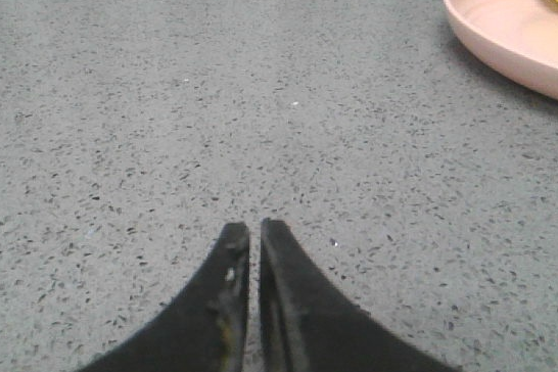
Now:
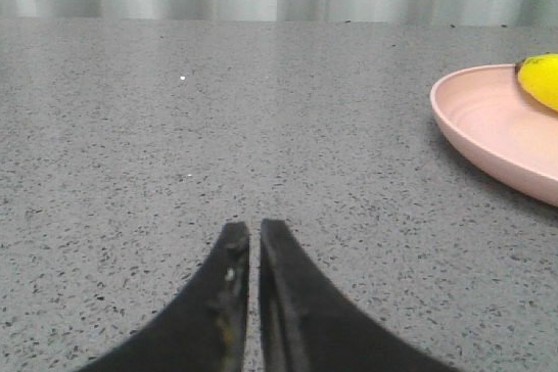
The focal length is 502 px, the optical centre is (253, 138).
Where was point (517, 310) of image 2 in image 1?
[528, 205]
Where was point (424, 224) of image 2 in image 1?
[433, 125]
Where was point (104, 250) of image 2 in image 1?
[99, 153]
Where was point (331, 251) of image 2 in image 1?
[335, 152]
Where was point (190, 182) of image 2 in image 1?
[187, 87]
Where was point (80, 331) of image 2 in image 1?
[75, 229]
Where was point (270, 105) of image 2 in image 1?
[271, 11]
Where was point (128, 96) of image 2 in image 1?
[119, 2]
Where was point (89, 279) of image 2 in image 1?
[83, 180]
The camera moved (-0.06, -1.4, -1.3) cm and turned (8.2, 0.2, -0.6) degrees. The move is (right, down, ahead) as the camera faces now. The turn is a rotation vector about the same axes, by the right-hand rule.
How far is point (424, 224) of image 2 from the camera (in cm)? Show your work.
Match in image 1: (433, 125)
Lens distortion: small
Without the rotation = (433, 125) rotated by (-8.2, -0.2, 0.6) degrees = (432, 199)
Shift in y = 199 - 224 = -25 px
Pixels from centre = 199 - 138 = 61 px
Depth = (focal length * move down - pixels from centre * move ahead) / shift = (502 * (-1.4) - 61 * (-1.3)) / (-25) = (-702.8 - (-79.3)) / (-25) = -623.5 / (-25) = 24.9 cm
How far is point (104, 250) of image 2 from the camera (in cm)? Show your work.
Match in image 1: (99, 153)
Lens distortion: small
Without the rotation = (99, 153) rotated by (-8.2, -0.2, 0.6) degrees = (94, 224)
Shift in y = 224 - 250 = -26 px
Pixels from centre = 224 - 138 = 86 px
Depth = (focal length * move down - pixels from centre * move ahead) / shift = (502 * (-1.4) - 86 * (-1.3)) / (-26) = (-702.8 - (-111.8)) / (-26) = -591 / (-26) = 22.7 cm
